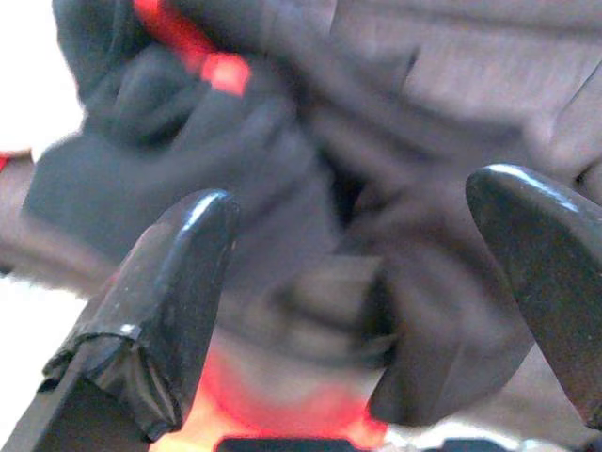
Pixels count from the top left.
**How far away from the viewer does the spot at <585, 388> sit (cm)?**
6.9

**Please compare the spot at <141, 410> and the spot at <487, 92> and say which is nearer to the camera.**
spot at <141, 410>

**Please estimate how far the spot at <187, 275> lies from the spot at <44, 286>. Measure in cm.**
118.4

